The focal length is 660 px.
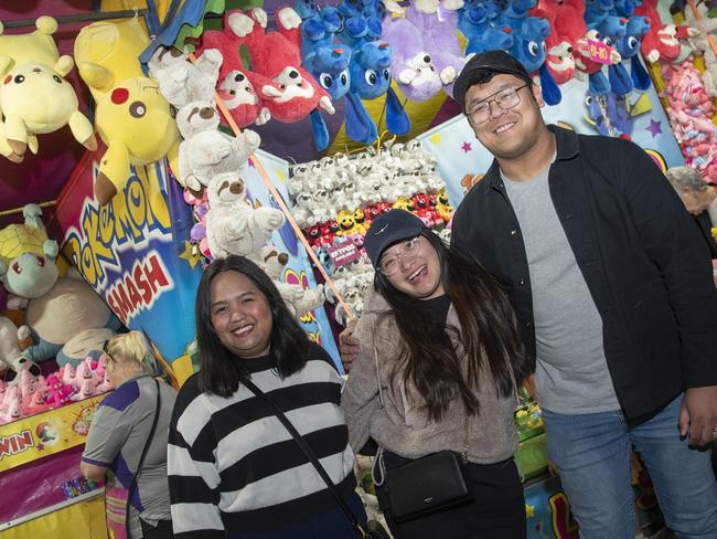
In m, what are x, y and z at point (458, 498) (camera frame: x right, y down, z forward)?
(0.24, 0.54, 1.56)

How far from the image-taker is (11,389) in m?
4.21

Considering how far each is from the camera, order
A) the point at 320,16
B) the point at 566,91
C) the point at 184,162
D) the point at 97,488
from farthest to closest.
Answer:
the point at 566,91 → the point at 97,488 → the point at 320,16 → the point at 184,162

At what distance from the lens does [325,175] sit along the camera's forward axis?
397cm

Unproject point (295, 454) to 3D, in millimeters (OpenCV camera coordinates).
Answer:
(-156, 456, 1631)

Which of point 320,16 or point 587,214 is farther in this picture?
point 320,16

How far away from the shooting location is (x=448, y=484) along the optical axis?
155 cm

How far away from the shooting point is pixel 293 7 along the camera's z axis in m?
3.16

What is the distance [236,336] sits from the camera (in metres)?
1.68

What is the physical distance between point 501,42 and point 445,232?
1.23 m

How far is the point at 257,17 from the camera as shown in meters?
2.83

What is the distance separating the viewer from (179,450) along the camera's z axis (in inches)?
62.7

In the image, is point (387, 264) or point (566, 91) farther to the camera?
point (566, 91)

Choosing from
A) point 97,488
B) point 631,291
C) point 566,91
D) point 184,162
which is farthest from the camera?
point 566,91

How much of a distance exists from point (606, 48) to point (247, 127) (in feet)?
6.89

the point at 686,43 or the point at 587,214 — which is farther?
the point at 686,43

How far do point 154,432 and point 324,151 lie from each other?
239 centimetres

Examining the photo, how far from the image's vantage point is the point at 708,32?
4.62 meters

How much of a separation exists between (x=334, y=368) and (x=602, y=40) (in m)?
3.02

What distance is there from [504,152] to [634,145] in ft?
1.01

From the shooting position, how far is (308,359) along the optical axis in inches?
70.9

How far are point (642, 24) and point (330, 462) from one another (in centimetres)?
363

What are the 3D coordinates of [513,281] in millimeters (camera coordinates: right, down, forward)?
(399, 30, 1704)
